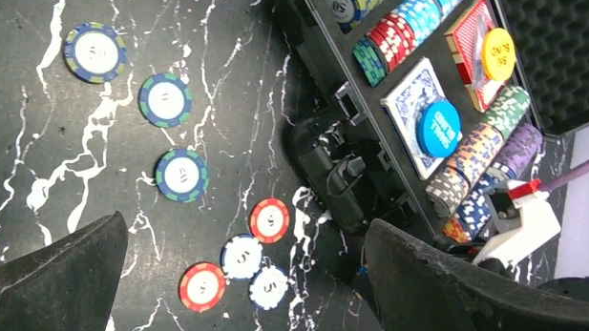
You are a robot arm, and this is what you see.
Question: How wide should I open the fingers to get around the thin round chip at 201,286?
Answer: Somewhere near 0.040 m.

